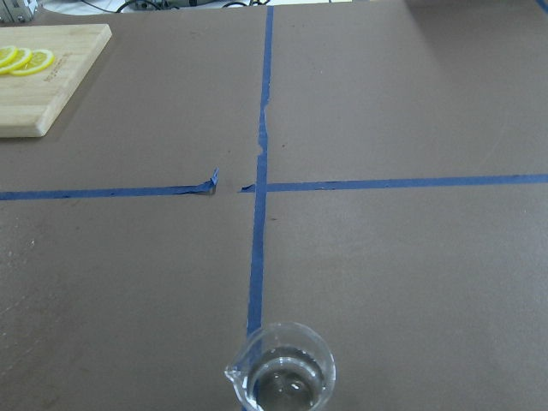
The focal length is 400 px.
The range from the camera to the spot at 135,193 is 36 cm.
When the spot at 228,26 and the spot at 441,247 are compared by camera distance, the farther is the spot at 228,26.
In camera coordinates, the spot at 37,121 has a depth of 42 cm.
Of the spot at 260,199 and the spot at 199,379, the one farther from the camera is the spot at 260,199.
